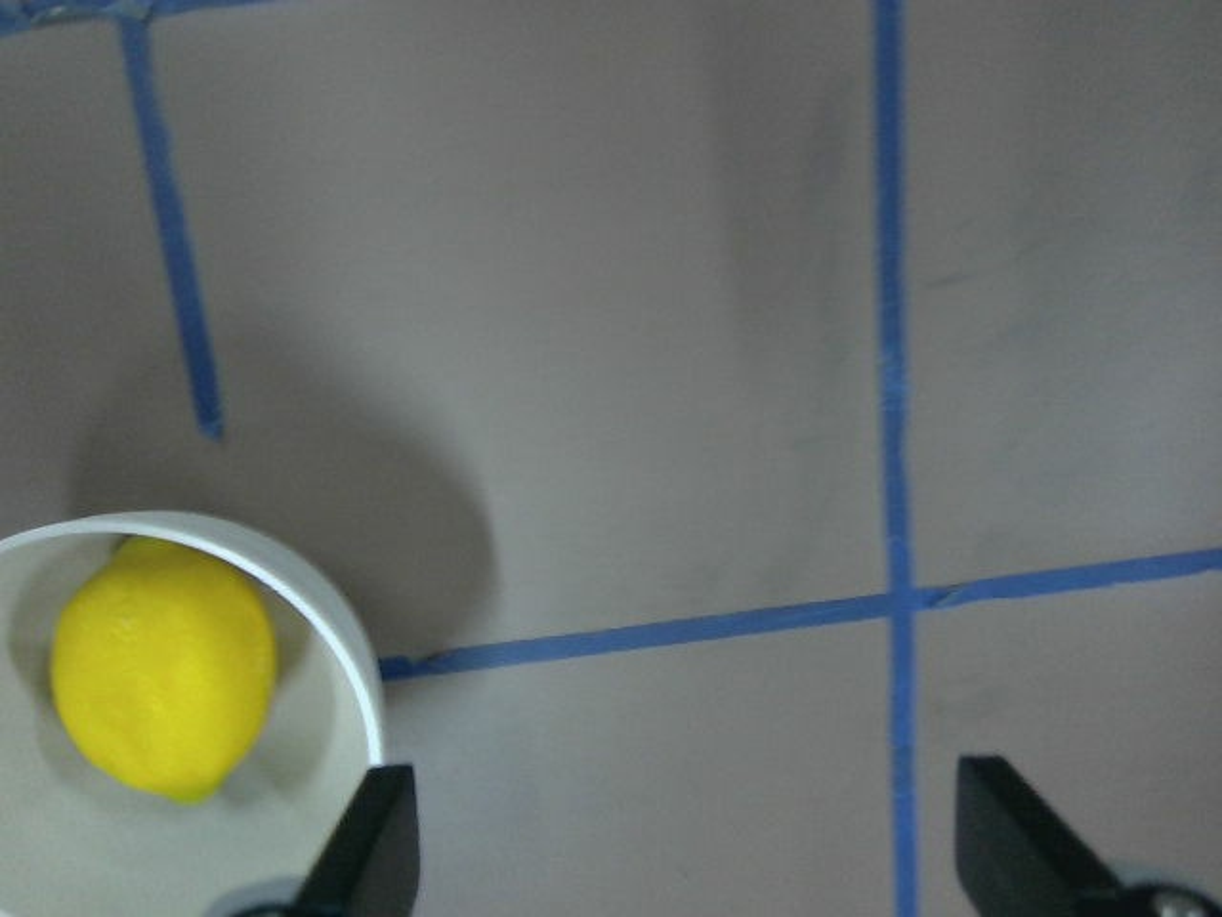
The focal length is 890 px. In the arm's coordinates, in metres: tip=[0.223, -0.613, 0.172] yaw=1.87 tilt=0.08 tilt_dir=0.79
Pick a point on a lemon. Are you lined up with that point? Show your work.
Lemon: pixel (163, 650)
Where the gripper would land: (630, 530)
Error right in the picture ≈ -0.149 m
Error up in the picture ≈ -0.019 m
Picture right, in the arm's axes = (cos(yaw), sin(yaw)) = (cos(1.87), sin(1.87)) = (-0.295, 0.956)
Picture up, in the arm's axes = (-sin(yaw), cos(yaw)) = (-0.956, -0.295)
Move = error right × picture right + error up × picture up = -0.149 × (-0.295, 0.956) + (-0.019) × (-0.956, -0.295) = (0.062, -0.137) m
New position = tip + move = (0.223, -0.613) + (0.062, -0.137) = (0.285, -0.750) m
Distance to move = √(0.062² + (-0.137)²) = 0.150 m
Lined up (within 0.02 m)? 0.150 ≥ 0.02, so no
